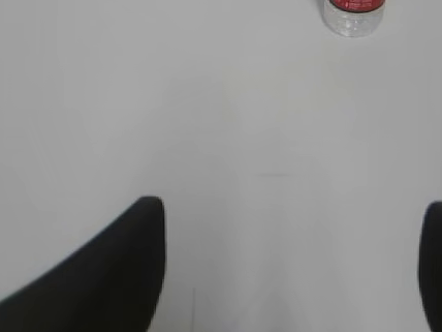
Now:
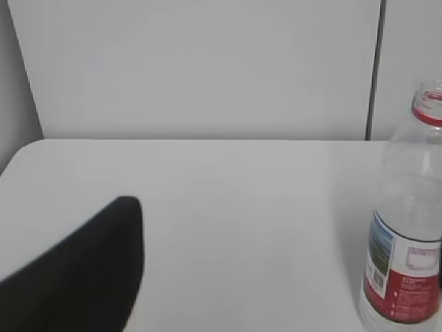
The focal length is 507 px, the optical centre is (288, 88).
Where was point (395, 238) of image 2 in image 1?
out of view
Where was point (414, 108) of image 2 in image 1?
out of view
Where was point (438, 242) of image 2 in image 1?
out of view
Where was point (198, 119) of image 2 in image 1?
out of view
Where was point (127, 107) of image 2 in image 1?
out of view
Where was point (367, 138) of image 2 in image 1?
out of view
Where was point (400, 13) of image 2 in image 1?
out of view
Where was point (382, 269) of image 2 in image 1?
out of view
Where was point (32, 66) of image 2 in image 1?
out of view
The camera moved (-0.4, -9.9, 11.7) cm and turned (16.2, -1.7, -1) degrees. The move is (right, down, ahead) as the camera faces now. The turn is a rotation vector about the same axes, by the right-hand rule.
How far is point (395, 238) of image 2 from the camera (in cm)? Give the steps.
In image 1: out of view, so can't triangulate
Estimated depth: about 32.5 cm
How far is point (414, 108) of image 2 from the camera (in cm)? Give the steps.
In image 1: out of view, so can't triangulate
Estimated depth: about 31.8 cm
